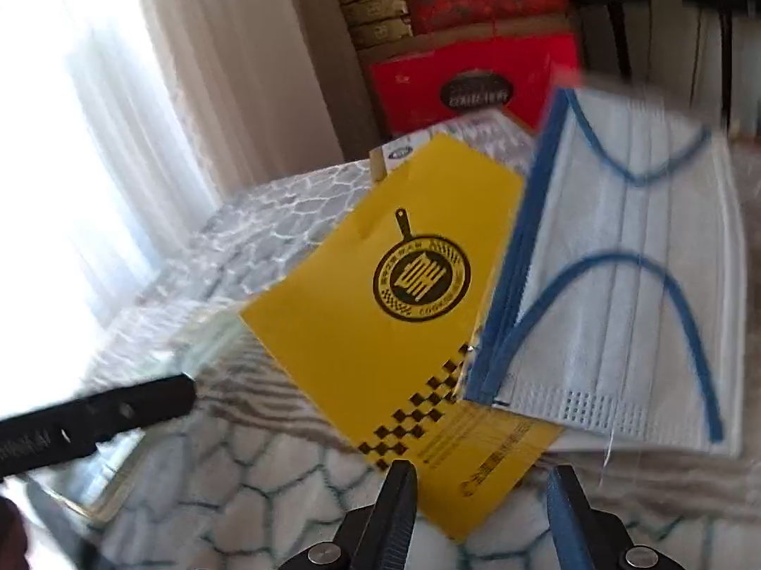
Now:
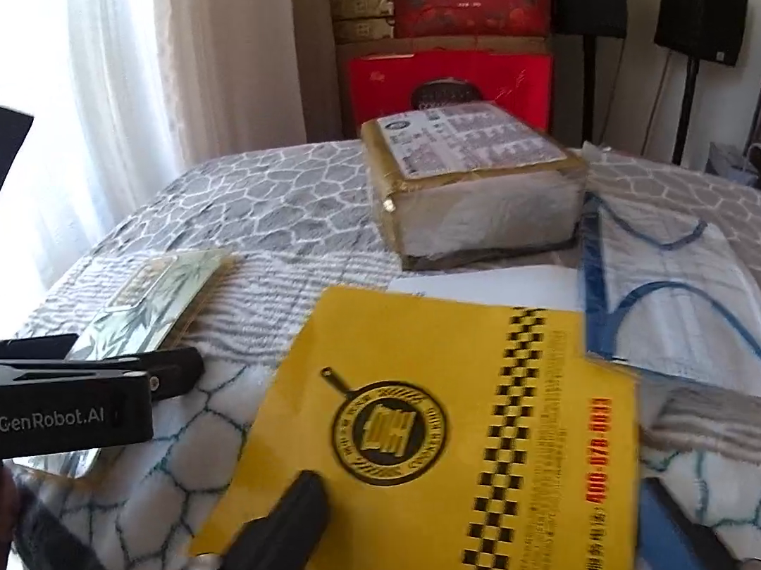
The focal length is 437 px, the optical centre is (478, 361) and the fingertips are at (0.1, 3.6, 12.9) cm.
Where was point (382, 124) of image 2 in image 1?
[385, 152]
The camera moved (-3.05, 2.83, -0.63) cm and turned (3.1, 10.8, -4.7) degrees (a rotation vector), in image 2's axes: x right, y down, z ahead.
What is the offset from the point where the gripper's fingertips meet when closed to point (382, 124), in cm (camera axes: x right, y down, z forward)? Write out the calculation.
Same point in image 1: (385, 152)
Lens distortion: too large to triangulate
Depth by eye ~ 23.9 cm
Right of the camera ~ -6.0 cm
Down from the camera ~ -14.9 cm
Offset = (right, down, depth) - fingertips = (-6.0, -14.9, 23.9) - (0.1, 3.6, 12.9) = (-6.1, -18.5, 11.0) cm
If I closed now, would that point be between the fingertips? no
